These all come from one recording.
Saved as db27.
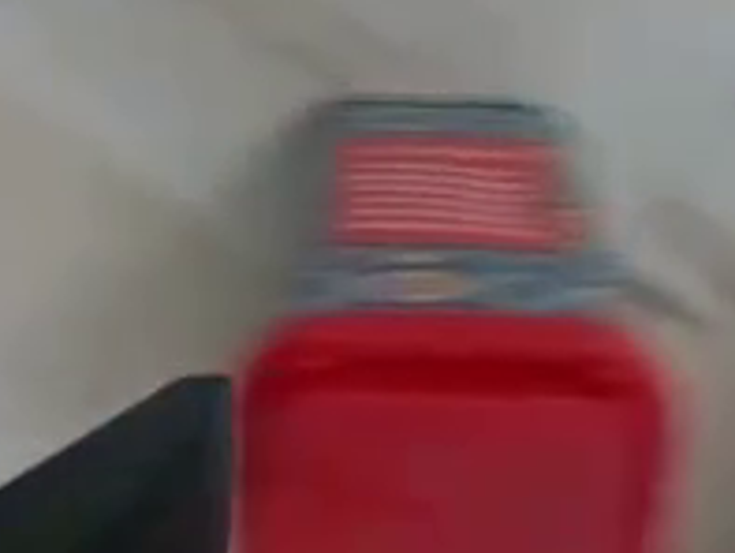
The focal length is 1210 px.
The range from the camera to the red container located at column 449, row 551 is 5.2 in.
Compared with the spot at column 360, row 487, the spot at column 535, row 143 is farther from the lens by 2.1 in.
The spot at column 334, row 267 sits 5.5 in from the camera.
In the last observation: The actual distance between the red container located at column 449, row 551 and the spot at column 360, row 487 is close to 0.5 in.
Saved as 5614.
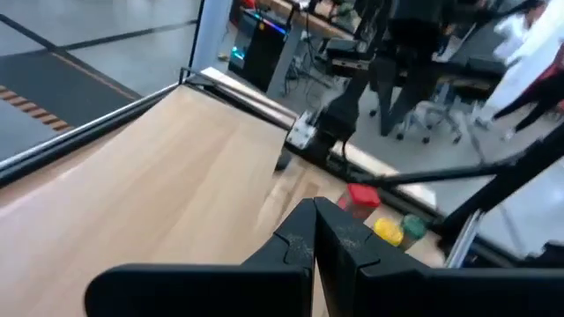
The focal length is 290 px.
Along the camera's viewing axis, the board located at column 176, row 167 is 13.6 in out.
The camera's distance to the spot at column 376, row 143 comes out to 109.8 in.
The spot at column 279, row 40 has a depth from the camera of 88.9 in.
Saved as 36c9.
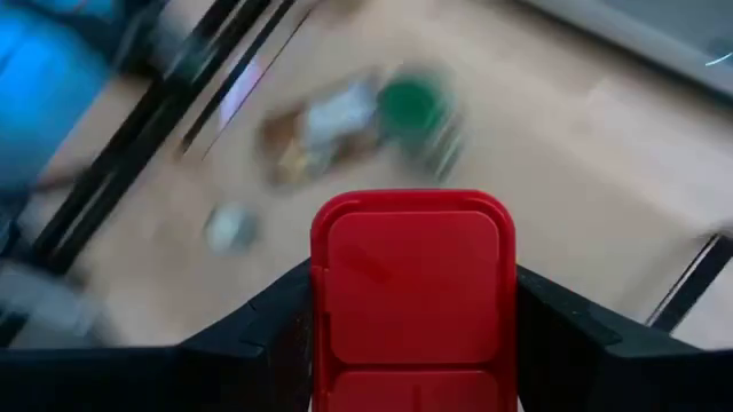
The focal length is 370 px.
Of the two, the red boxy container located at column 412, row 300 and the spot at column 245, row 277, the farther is the spot at column 245, row 277.
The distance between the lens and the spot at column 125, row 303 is 22.4 in.
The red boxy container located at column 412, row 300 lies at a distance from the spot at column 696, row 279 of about 17.4 in.
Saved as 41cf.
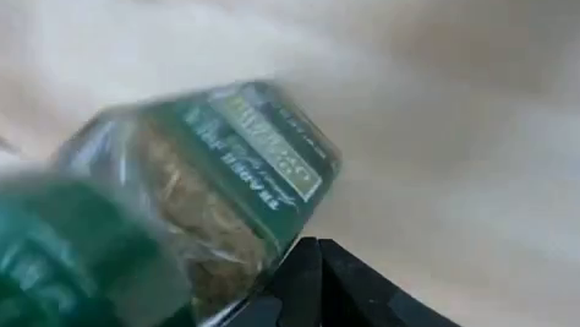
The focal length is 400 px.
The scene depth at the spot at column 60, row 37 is 6.3 in.
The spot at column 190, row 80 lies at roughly 6.0 in from the camera.
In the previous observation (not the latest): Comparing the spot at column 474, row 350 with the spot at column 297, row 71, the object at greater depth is the spot at column 297, row 71.
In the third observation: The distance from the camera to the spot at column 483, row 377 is 3.2 in.
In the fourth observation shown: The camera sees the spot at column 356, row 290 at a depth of 2.8 in.
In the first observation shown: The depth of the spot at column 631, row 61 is 7.5 in.
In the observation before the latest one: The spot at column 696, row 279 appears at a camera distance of 14.9 in.
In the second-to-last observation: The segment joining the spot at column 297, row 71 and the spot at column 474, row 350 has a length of 21.5 in.
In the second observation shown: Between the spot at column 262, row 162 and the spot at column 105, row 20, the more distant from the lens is the spot at column 105, row 20.
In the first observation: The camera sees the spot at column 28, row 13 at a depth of 7.4 in.
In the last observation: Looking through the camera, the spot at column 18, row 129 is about 7.2 in away.
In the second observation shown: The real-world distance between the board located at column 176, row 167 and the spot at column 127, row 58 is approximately 90.9 in.
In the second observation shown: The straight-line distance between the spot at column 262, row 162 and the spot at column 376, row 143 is 100.9 in.
